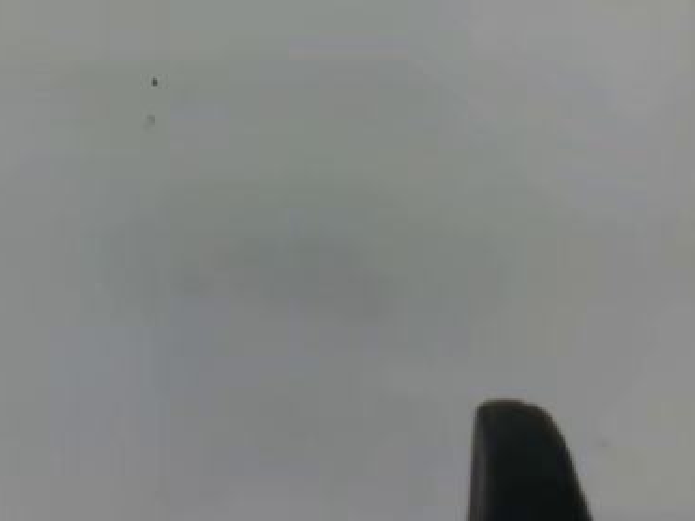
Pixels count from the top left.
Question: What's the camera depth reading for the spot at 148,160 in cm?
Answer: 53.3

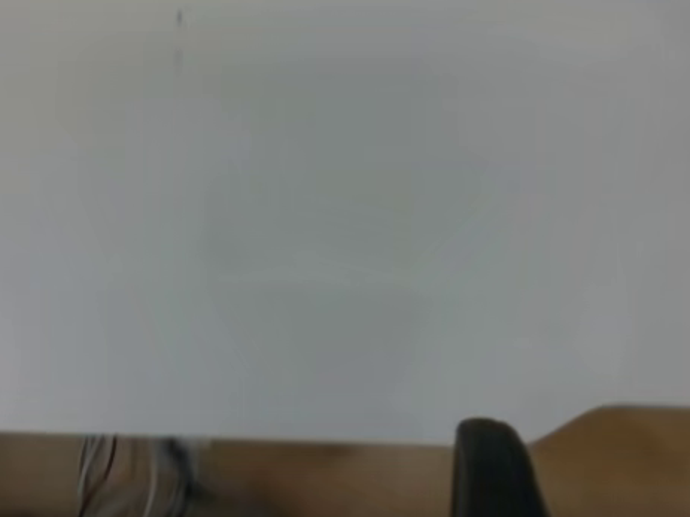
Question: What's the camera depth reading for the spot at 79,508 in cm?
Answer: 130.4

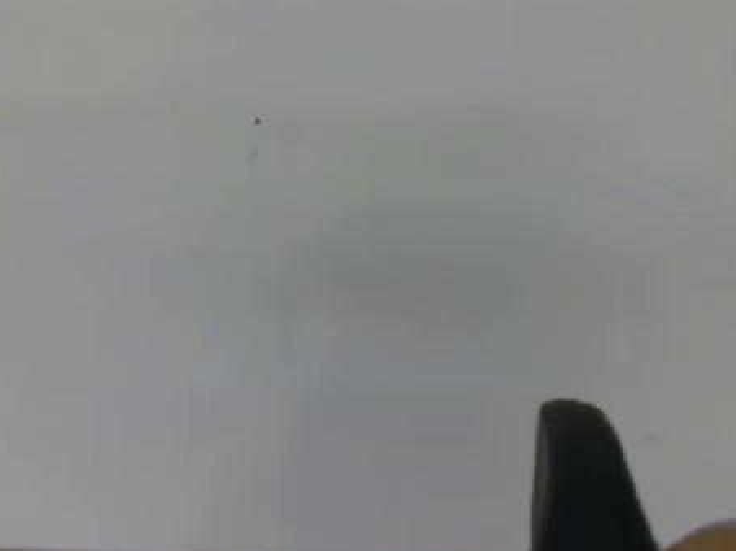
Question: What's the camera depth reading for the spot at 146,41 in cm?
Answer: 58.1

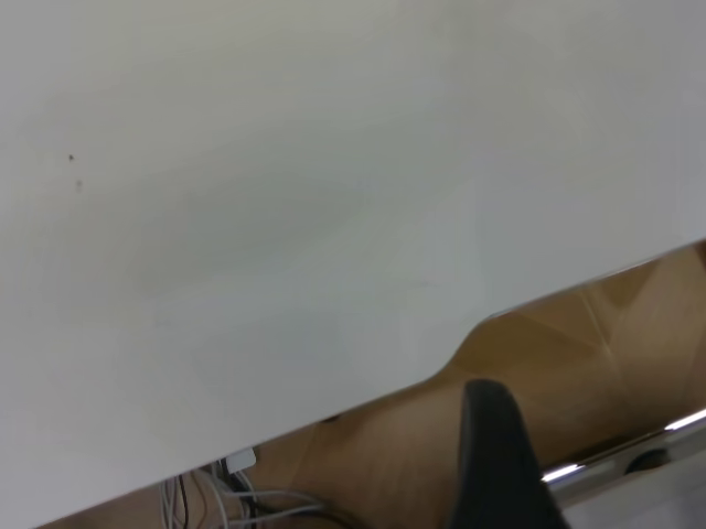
Question: What's the camera depth reading for the spot at 319,494 in cm?
Answer: 126.4

